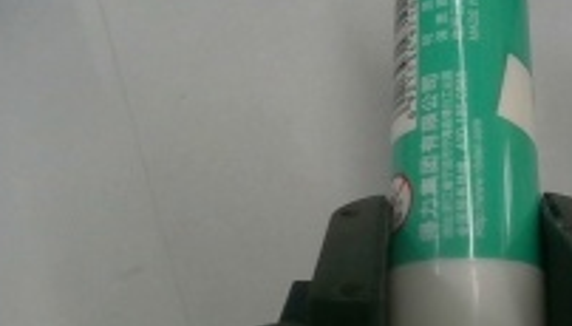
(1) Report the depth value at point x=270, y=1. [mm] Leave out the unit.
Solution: 191
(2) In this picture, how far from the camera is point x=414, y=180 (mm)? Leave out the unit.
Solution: 80
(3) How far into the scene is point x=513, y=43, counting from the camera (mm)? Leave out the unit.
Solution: 85
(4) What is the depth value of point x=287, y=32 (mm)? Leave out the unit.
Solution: 185
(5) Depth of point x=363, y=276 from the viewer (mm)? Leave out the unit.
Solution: 70
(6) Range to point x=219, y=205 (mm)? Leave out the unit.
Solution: 168
